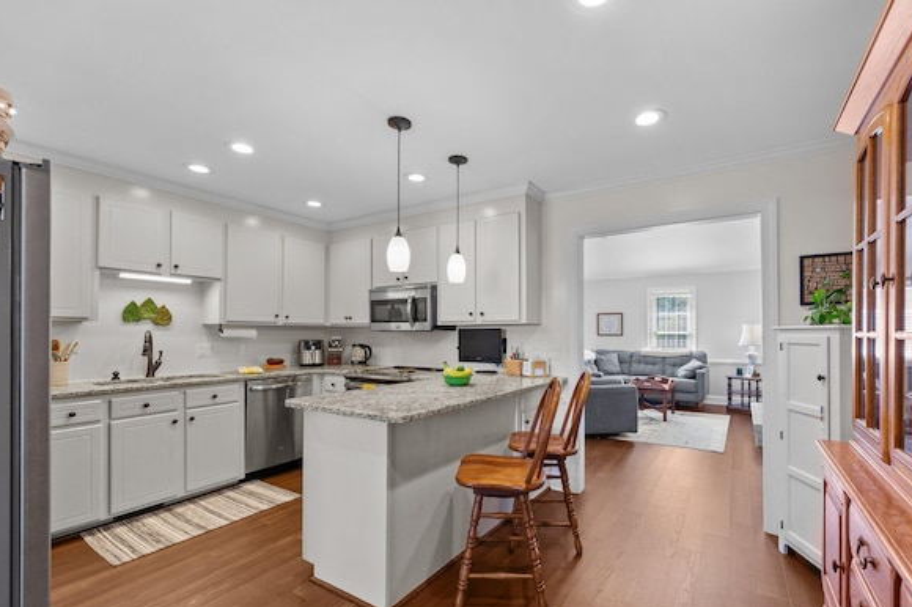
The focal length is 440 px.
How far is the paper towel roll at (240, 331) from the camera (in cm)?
412.1
